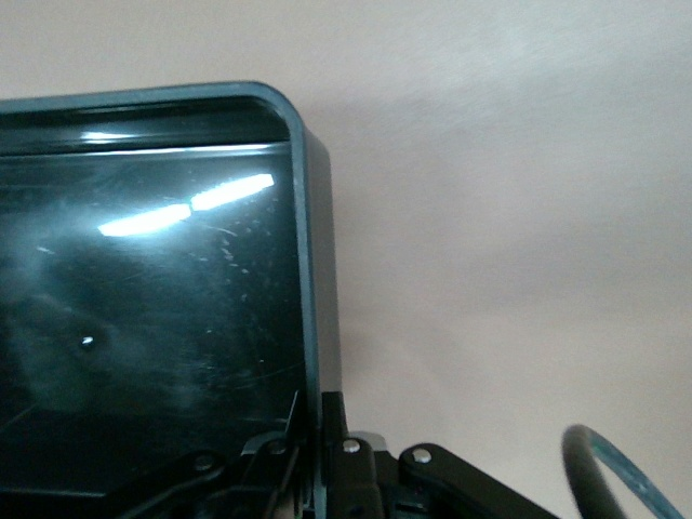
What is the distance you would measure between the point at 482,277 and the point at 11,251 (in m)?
0.277

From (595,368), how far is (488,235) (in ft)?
0.394

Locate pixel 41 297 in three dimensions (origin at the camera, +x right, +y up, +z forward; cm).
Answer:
(-18.0, -2.2, 24.3)

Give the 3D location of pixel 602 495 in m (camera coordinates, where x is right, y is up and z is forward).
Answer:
(0.130, -0.120, 0.213)

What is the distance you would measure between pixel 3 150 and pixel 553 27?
299 mm

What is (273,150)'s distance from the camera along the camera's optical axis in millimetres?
211

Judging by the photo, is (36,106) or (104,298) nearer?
(36,106)

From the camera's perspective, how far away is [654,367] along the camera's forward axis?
10.86 inches

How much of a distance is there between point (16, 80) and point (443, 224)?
249 millimetres

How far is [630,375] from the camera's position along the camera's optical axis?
0.277 metres

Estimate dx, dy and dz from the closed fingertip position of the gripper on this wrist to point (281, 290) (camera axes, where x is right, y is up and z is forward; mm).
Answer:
(-26, 44, 65)

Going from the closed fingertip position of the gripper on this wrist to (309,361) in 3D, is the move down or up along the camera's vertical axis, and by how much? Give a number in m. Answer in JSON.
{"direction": "up", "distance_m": 0.025}

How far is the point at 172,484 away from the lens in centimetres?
10.1

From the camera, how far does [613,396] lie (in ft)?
0.922

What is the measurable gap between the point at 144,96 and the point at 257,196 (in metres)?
0.092

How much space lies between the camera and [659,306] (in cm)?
26.5

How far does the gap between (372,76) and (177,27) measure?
0.107m

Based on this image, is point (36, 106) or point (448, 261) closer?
point (36, 106)

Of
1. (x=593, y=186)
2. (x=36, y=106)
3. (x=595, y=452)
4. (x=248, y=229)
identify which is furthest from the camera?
(x=595, y=452)

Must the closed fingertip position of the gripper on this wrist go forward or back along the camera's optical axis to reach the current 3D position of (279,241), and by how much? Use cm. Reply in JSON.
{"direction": "forward", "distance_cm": 5.8}

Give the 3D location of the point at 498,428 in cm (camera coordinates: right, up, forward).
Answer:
(10.3, -11.5, 28.7)

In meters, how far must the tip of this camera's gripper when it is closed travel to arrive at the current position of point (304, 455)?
0.035

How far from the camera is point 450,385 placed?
27.8cm

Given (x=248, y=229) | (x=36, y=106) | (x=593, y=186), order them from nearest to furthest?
(x=36, y=106) → (x=248, y=229) → (x=593, y=186)

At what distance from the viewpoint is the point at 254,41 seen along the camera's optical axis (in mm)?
224

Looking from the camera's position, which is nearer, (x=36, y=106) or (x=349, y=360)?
(x=36, y=106)

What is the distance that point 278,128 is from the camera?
0.185 metres
